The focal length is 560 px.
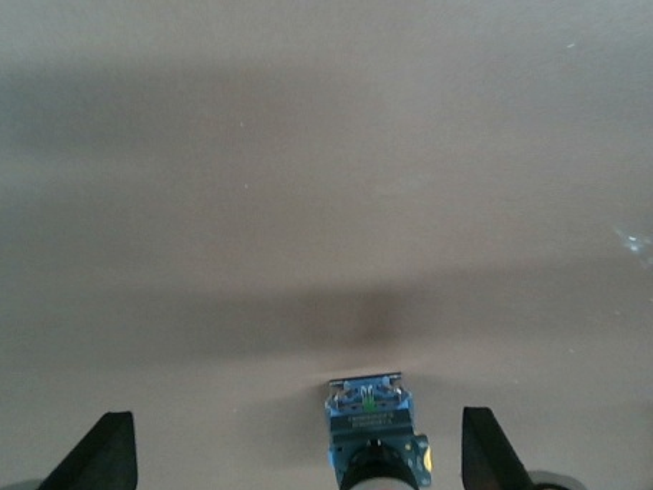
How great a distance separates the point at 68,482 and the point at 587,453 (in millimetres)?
241

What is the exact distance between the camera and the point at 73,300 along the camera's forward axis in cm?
23.3

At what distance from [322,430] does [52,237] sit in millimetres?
145

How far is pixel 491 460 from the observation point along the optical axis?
0.408 ft

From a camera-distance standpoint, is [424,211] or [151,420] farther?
[151,420]

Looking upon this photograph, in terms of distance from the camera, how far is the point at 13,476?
0.27 metres

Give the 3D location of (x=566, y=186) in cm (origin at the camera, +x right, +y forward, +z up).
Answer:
(9.6, 22.0, 2.3)

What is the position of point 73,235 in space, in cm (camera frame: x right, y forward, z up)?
(-10.1, 22.2, 0.4)

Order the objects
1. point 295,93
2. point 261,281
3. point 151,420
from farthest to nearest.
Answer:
1. point 151,420
2. point 261,281
3. point 295,93

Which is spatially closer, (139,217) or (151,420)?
(139,217)

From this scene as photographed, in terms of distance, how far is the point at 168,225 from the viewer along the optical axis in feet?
0.73

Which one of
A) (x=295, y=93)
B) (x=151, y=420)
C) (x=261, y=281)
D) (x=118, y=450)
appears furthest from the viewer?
(x=151, y=420)

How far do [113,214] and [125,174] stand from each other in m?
0.02

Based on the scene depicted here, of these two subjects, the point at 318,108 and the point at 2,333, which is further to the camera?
the point at 2,333

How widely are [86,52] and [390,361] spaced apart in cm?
17.4

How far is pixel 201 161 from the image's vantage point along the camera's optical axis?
21.2 cm

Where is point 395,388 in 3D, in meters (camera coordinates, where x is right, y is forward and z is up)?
(0.030, 0.241, -0.061)

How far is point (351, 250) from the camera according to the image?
0.23m

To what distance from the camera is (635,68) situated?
20.2cm

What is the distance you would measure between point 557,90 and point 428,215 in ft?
0.22

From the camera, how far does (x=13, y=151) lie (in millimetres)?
209

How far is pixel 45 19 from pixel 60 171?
0.06m

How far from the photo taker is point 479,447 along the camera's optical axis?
0.13 m
